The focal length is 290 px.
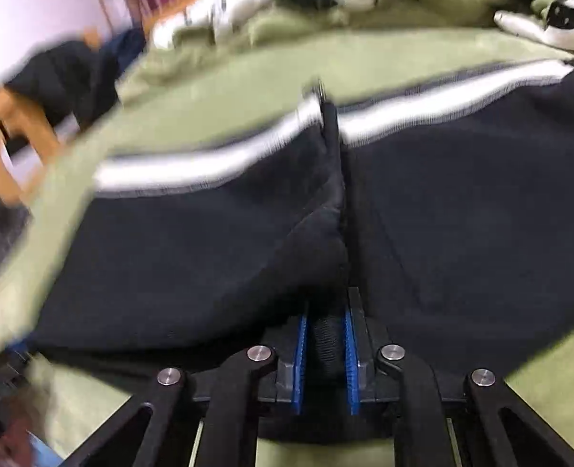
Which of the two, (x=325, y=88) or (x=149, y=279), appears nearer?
(x=149, y=279)

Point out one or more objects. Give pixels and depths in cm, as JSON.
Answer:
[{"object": "black pants", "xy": [488, 221], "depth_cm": 13.8}]

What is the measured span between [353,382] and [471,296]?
8.5 centimetres

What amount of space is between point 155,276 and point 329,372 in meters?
0.145

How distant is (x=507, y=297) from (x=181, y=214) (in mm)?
233

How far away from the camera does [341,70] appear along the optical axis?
39.4 centimetres

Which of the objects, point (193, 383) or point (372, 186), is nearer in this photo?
point (193, 383)

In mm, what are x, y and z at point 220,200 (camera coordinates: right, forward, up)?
(-53, 229, 25)

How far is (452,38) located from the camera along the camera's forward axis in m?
0.395

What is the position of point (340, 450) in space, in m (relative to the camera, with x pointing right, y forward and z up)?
(0.021, 0.109, -0.102)

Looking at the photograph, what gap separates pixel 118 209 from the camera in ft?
0.886

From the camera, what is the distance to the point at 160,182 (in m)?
0.271

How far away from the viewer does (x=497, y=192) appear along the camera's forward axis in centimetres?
14.5

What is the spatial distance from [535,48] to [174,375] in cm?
62.1

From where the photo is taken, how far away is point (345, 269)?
0.109m

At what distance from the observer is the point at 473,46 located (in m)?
0.349

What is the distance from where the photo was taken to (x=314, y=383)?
0.372ft

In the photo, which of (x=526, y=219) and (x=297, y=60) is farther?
(x=297, y=60)
